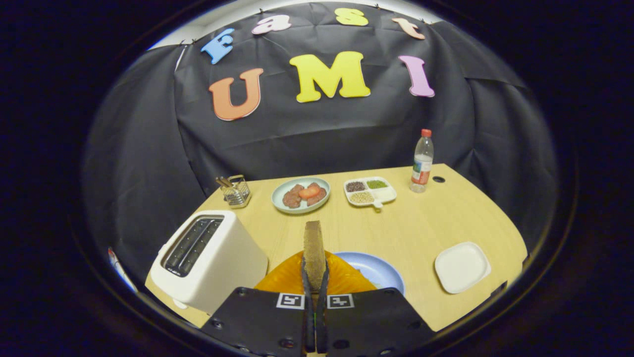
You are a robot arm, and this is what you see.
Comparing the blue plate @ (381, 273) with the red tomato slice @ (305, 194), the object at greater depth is the red tomato slice.
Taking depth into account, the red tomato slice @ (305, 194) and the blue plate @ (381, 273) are 0.362 metres apart.
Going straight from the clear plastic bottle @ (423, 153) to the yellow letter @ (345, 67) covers 0.595 metres.
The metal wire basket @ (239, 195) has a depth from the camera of 0.502 metres.
